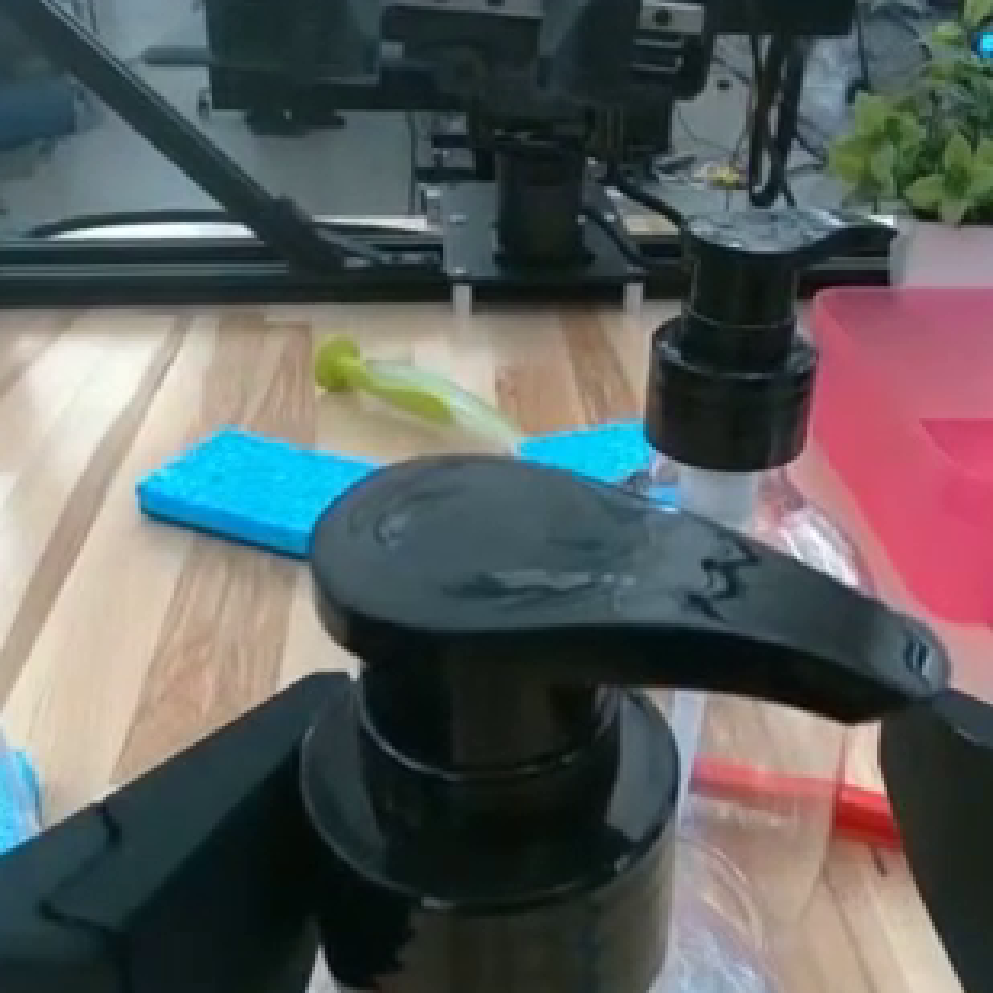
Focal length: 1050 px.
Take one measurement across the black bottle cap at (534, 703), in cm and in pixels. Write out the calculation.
Actual size ≈ 4.4 cm
Edges: (323, 922), (707, 525)
Apparent size = √((707 - 323)² + (922 - 525)²) = 552 px
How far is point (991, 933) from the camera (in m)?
0.087
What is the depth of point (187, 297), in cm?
65.7
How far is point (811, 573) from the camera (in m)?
0.078
